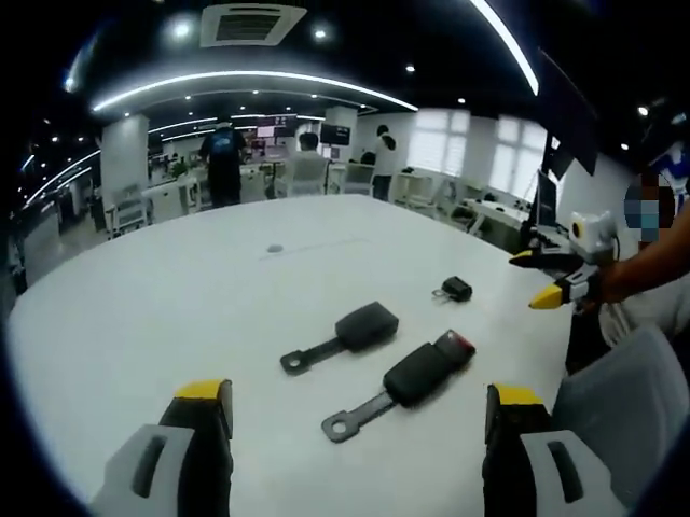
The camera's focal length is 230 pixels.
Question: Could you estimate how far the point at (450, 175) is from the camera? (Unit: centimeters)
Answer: 409.8 centimeters

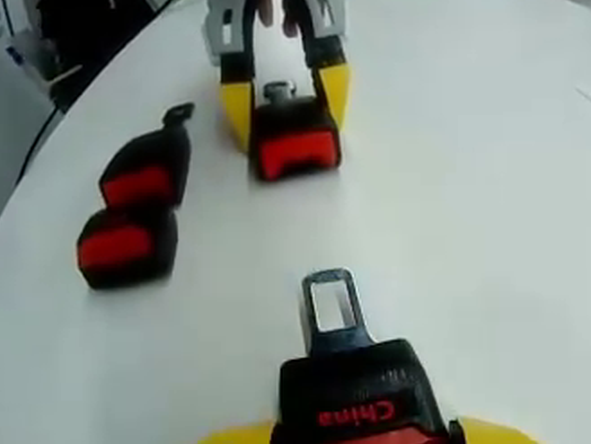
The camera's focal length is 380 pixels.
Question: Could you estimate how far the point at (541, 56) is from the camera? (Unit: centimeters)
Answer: 36.4 centimeters

